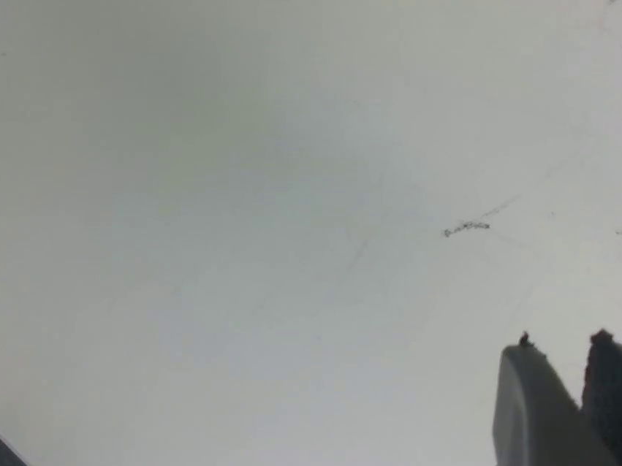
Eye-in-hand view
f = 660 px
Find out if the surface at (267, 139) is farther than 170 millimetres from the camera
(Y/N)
Y
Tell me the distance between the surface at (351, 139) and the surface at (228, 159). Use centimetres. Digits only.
5.6
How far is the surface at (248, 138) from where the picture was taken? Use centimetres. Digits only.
28.8
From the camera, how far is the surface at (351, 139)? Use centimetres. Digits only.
27.3
